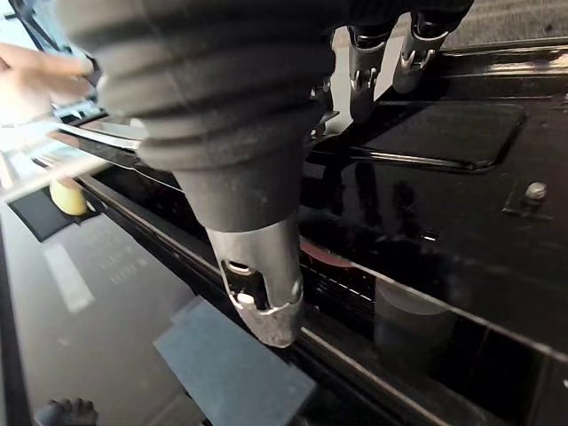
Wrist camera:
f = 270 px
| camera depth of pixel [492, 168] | 12 cm. |
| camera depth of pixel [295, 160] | 6 cm. |
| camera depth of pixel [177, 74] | 5 cm. |
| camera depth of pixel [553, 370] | 7 cm. |
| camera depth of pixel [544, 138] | 10 cm. |
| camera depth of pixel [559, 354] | 5 cm. |
